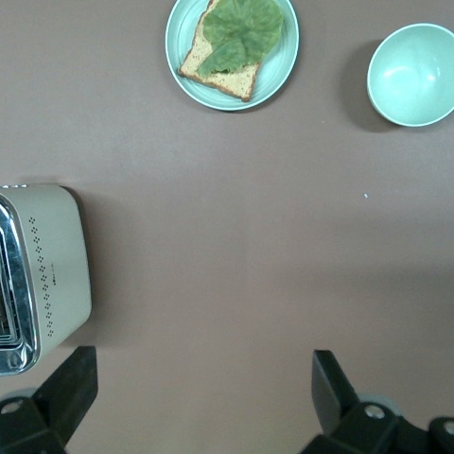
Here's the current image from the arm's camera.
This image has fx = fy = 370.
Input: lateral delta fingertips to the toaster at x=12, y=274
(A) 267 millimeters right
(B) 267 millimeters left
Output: B
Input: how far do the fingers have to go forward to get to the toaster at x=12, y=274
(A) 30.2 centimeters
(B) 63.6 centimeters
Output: A
